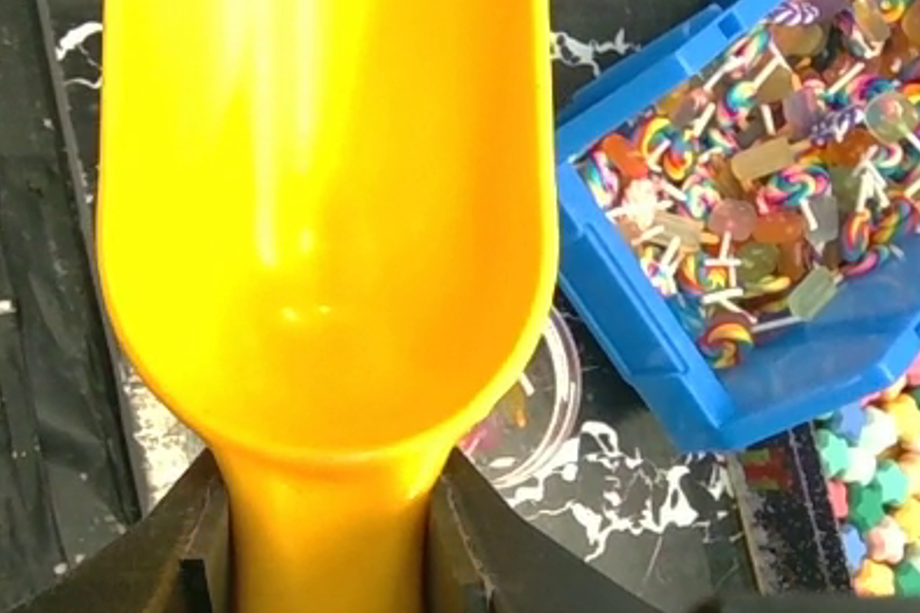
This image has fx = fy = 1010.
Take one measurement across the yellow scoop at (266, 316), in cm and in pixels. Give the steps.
Actual size ≈ 5.1 cm
Edge pixels: (112, 316), (543, 316)
Apparent size = 543 - 112 = 431 px
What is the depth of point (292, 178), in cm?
14.8
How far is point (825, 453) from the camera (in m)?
0.487
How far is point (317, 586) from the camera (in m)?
0.115
